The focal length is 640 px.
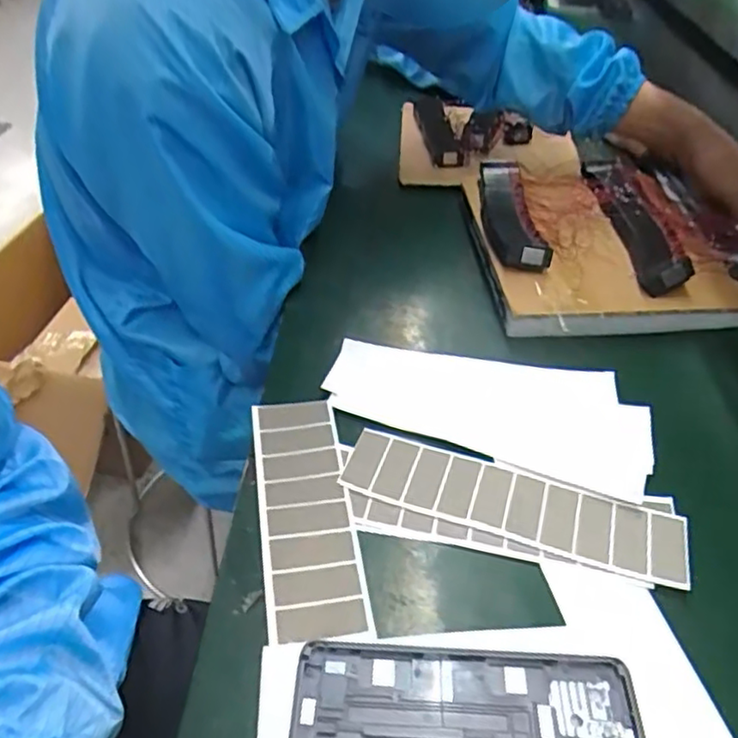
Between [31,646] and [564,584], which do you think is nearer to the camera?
[31,646]

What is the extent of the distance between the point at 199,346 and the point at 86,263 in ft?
0.470

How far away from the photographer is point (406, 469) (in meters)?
0.432

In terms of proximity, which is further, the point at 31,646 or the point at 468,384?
the point at 468,384

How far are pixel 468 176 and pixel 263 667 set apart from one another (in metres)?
0.569

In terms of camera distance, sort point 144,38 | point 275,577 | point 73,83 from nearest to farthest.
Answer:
point 275,577, point 144,38, point 73,83

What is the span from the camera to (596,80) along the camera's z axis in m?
0.663

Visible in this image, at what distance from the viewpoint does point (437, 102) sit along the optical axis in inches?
36.38

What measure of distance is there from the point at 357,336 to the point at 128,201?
0.211 meters

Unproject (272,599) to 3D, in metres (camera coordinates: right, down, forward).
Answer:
(-0.054, 0.128, 0.359)

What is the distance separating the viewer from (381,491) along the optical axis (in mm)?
416

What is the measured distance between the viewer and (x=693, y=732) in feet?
1.035

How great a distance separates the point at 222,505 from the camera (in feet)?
2.851

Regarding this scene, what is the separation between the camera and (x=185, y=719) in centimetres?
32.2

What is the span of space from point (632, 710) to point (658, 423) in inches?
8.53

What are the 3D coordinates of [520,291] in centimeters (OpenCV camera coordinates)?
(13.0, -6.7, 55.1)

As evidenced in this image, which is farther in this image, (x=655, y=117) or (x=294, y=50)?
(x=655, y=117)

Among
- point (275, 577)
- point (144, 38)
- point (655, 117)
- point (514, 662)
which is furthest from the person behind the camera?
point (655, 117)

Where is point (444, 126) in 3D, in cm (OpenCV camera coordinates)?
(10.1, -32.5, 86.2)

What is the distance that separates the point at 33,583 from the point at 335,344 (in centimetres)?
29.9

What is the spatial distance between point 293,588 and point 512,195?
440 mm

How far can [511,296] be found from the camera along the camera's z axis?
552 mm

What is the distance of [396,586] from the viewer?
0.369m
